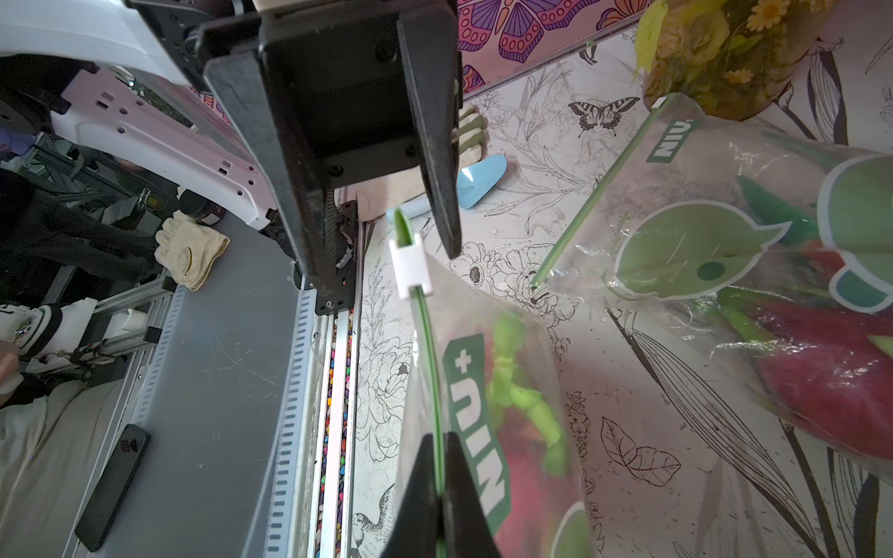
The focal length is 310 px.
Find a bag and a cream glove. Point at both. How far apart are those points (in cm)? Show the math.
Bag: pixel (733, 225), depth ≈ 26.1 cm
Cream glove: pixel (193, 245), depth ≈ 71.3 cm
Gap in the image plane ≈ 80.3 cm
Depth gap = 71.3 - 26.1 = 45.2 cm
Total distance = √(gap in the image plane² + depth gap²) = √(80.3² + 45.2²) = 92.1 cm
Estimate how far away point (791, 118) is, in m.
0.348
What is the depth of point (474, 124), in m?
0.524
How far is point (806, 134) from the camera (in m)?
0.336
